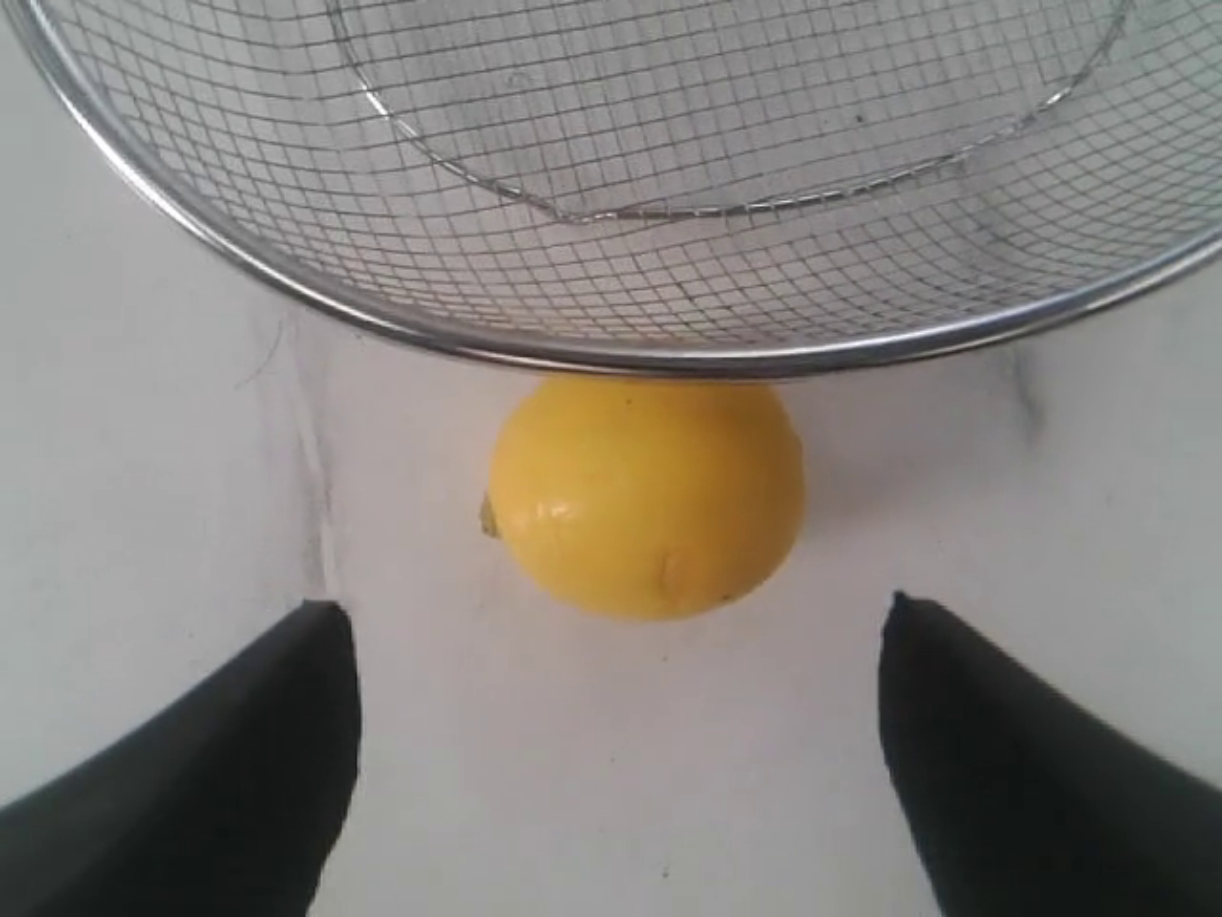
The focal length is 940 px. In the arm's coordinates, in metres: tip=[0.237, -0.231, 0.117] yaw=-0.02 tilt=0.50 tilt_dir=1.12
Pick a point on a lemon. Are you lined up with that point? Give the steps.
Lemon: at (646, 501)
Going straight down, the gripper lands at: (515, 591)
Gap right in the image ≈ 0.016 m
Gap up in the image ≈ 0.021 m
Image right, in the arm's axes = (cos(yaw), sin(yaw)) = (cos(-0.02), sin(-0.02)) = (1.000, -0.020)
Image up, in the arm's axes = (-sin(yaw), cos(yaw)) = (0.020, 1.000)
Move = gap right * image right + gap up * image up = 0.016 * (1.000, -0.020) + 0.021 * (0.020, 1.000) = (0.016, 0.021) m
Target = tip + move = (0.237, -0.231) + (0.016, 0.021) = (0.253, -0.210) m
Distance to move = sqrt(0.016^2 + 0.021^2) = 0.026 m
Lined up (within 0.02 m)? 0.026 >= 0.02, so no
